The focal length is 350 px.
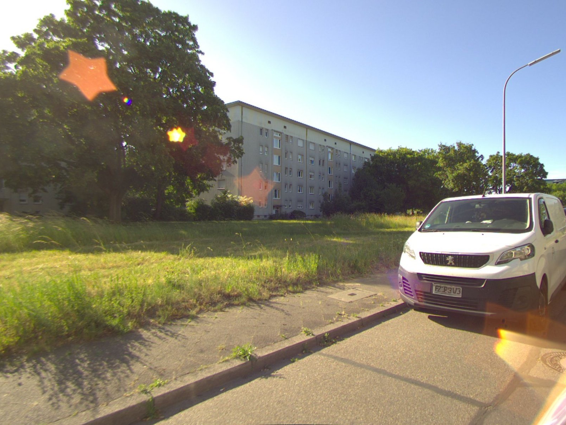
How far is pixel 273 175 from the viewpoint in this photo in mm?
55994

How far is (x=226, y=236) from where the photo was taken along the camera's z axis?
1530 cm

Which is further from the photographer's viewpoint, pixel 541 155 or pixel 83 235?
pixel 541 155

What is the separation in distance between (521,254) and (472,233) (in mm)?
654

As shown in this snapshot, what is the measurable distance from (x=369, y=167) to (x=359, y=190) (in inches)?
463

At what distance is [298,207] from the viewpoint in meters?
61.3

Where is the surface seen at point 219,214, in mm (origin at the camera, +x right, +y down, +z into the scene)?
(-7764, 277, 43889)

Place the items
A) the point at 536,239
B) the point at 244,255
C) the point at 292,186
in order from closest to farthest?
the point at 536,239, the point at 244,255, the point at 292,186

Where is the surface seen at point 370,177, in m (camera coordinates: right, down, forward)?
(13.79, -5.36, 54.67)

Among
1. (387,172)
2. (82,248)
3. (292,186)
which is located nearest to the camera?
(82,248)

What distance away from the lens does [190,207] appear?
42771mm

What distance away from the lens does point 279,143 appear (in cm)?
5764

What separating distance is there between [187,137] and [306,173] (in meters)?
42.2

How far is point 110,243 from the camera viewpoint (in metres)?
12.0

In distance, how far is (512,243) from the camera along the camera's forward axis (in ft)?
14.3

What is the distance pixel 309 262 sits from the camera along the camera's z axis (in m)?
7.38

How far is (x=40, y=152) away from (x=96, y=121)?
300 cm

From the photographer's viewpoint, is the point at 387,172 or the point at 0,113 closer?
the point at 0,113

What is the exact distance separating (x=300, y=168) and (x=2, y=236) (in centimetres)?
5352

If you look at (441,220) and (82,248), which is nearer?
(441,220)

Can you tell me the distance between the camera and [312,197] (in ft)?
213

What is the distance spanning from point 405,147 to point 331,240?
183ft

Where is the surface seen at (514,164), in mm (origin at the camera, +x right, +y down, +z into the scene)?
(47202, -9319, 69242)
